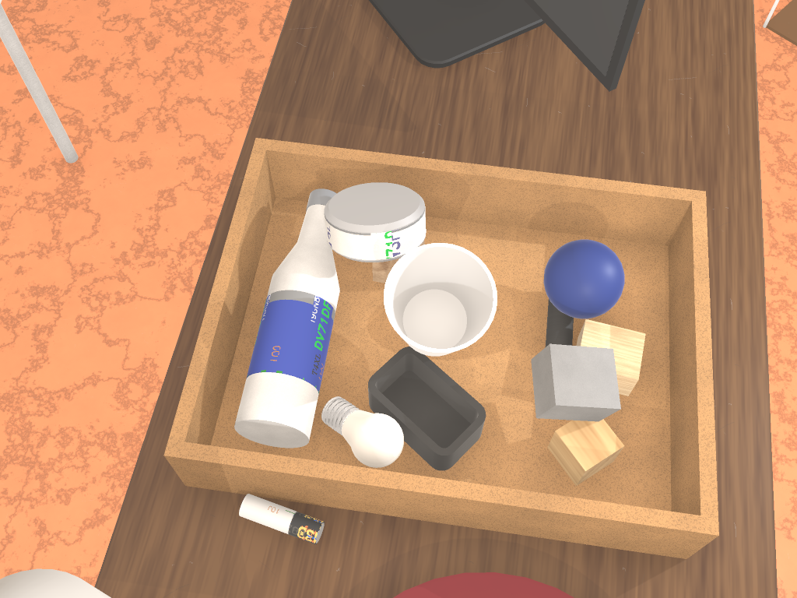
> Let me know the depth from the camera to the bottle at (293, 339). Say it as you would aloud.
sixty-eight centimetres
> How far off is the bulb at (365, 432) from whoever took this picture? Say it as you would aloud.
sixty-six centimetres
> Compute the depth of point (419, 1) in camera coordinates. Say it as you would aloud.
ninety-five centimetres
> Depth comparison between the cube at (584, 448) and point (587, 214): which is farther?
point (587, 214)
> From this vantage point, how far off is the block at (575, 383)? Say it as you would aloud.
sixty-four centimetres
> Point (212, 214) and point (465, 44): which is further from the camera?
point (212, 214)
